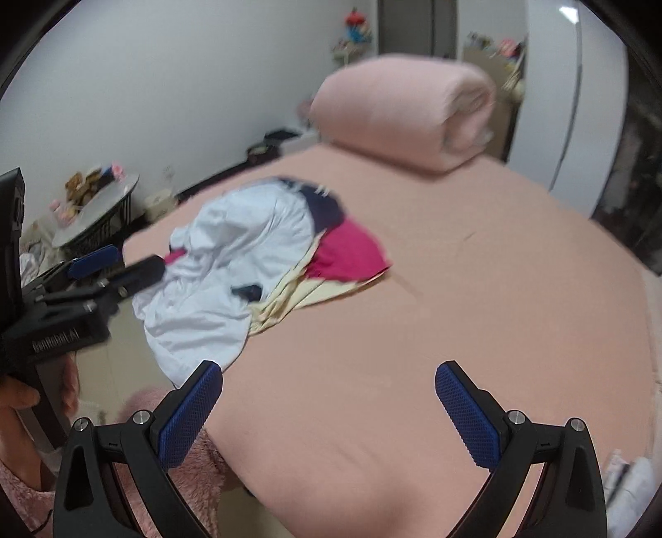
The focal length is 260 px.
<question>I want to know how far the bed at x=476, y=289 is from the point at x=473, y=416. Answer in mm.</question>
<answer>I'd say 403 mm.</answer>
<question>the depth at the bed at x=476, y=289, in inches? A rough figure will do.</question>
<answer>Estimated at 16 in.</answer>
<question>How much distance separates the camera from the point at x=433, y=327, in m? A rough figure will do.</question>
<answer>Roughly 0.37 m from the viewpoint.</answer>
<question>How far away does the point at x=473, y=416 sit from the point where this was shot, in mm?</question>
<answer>Maybe 74 mm.</answer>
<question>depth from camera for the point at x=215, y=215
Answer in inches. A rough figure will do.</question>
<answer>About 18 in.</answer>
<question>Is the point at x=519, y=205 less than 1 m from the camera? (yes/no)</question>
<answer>Yes.</answer>
